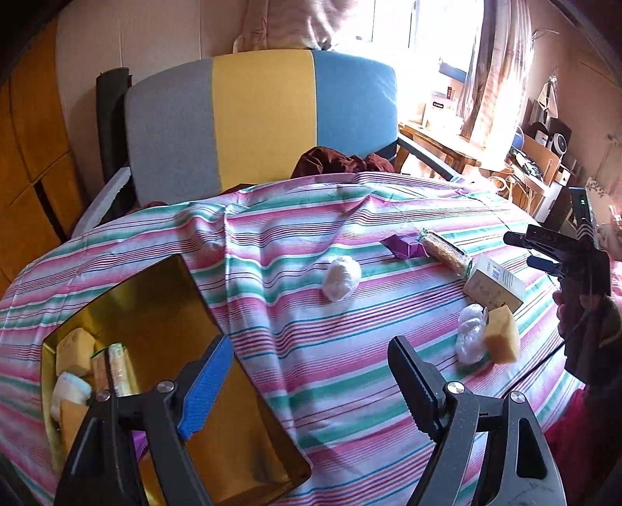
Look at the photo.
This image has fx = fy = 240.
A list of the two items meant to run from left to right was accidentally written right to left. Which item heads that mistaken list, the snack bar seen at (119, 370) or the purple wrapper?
the purple wrapper
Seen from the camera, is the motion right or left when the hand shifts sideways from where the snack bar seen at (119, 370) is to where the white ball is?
right
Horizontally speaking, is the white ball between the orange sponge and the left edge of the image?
yes
